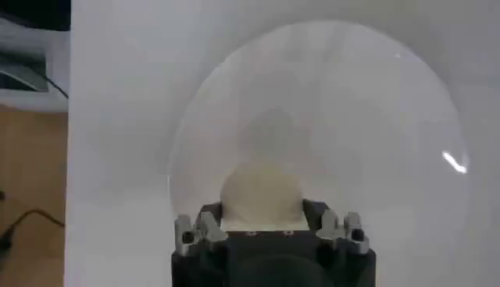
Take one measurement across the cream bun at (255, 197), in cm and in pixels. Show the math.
True span ≈ 6.3 cm
Opposite edges: (220, 197), (301, 197)
Span in the image = 301 − 220 = 81 px
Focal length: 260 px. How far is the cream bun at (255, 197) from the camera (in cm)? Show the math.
Depth = focal length × true span / span in the image = 260 × 6.3 / 81 = 20.2 cm
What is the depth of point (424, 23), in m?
0.276
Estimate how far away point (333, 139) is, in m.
0.267
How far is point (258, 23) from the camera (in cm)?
25.7
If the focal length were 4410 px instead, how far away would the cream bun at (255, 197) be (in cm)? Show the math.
Depth = focal length × true span / span in the image = 4410 × 6.3 / 81 = 343.0 cm
